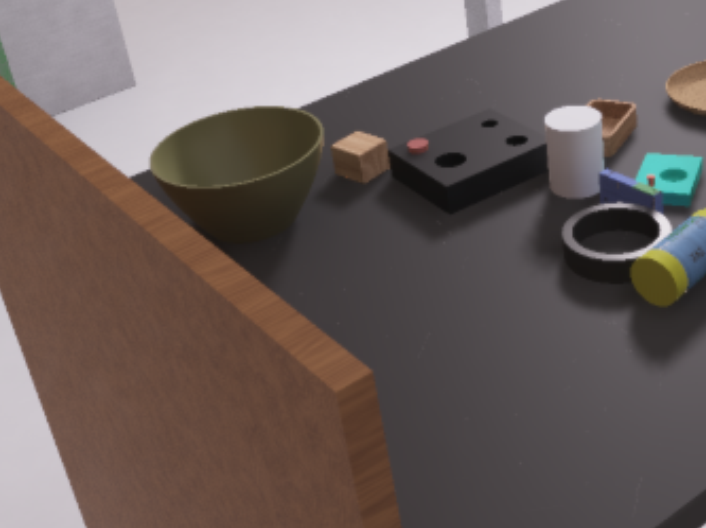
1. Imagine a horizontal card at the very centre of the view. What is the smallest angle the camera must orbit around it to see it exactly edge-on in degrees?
32
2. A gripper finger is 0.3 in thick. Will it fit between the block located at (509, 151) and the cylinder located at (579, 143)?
Yes.
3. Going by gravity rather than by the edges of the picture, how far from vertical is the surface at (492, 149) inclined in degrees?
90
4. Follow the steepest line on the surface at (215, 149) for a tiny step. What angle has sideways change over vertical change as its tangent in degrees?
24
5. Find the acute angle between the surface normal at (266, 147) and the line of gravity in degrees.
64
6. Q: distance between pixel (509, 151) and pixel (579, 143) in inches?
3.4
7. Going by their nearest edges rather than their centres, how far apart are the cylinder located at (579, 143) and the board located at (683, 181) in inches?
1.2
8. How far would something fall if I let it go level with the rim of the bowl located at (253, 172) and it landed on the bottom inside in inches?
3.2
